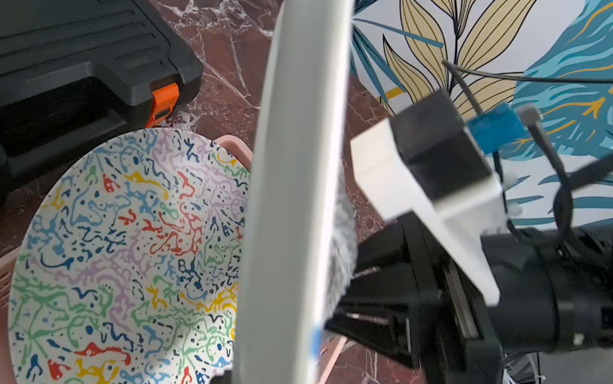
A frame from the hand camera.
What's the range from the camera to the point at <223, 156>? Answer in a sentence.
Answer: The point at <223, 156> has a depth from the camera of 35.4 centimeters.
Which sits closer to the camera, the point at <489, 377> or the point at <206, 258>, in this frame? Answer in a sentence.
Answer: Of the point at <489, 377> and the point at <206, 258>, the shallower in depth is the point at <489, 377>.
Which would the camera see as farther away: the point at <542, 16> or the point at <391, 202>? Answer in a sentence.
Answer: From the camera's viewpoint, the farther of the point at <542, 16> and the point at <391, 202> is the point at <542, 16>.
Find the distance between the point at <433, 213> and the camera. Answer in a sentence.
Answer: The point at <433, 213> lies at roughly 16.8 centimeters from the camera.
